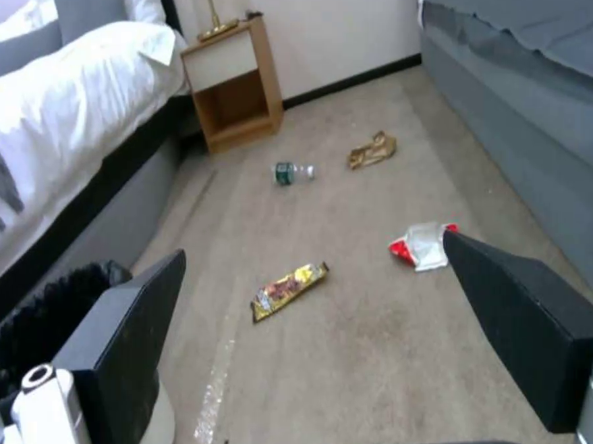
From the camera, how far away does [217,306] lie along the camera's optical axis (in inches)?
34.68

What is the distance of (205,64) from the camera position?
1629mm

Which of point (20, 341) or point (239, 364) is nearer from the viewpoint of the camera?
point (20, 341)

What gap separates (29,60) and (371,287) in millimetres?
1888

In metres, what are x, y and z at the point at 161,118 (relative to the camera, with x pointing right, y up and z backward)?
(-0.660, 0.379, -1.568)

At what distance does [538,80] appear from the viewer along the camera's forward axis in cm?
61.4

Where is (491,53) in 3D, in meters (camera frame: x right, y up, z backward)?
(0.470, 0.306, -0.788)

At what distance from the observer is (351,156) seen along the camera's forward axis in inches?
46.52

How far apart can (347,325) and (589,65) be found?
52.2 cm

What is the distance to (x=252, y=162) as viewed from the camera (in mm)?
1551

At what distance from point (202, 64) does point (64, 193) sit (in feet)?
2.98

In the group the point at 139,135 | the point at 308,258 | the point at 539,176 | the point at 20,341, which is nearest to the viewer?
the point at 20,341

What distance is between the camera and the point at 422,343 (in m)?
0.62

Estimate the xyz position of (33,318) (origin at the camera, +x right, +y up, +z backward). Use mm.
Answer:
(-480, -132, -582)

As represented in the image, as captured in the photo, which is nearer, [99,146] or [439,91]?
[99,146]

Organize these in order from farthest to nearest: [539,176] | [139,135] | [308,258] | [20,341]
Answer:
1. [139,135]
2. [308,258]
3. [539,176]
4. [20,341]

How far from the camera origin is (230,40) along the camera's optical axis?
1.57 m

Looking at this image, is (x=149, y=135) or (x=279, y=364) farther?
(x=149, y=135)

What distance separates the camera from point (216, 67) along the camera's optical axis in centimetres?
163.0

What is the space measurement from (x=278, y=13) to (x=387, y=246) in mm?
1385

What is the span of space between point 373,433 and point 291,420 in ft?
0.48

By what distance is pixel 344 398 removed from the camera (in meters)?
0.59

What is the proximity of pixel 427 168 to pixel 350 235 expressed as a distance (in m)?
0.33
